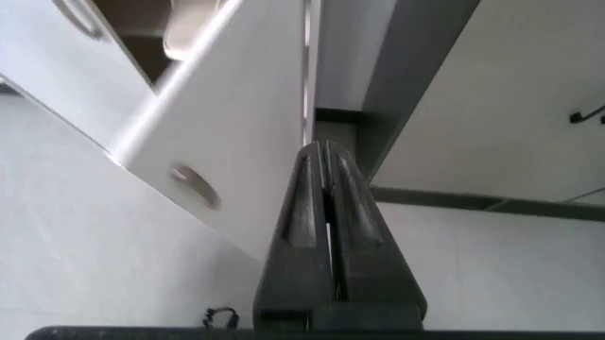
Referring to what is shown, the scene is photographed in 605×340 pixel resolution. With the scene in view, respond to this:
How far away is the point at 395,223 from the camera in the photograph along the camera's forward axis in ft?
3.465

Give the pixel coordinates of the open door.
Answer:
[217, 123]

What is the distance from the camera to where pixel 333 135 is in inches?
46.43
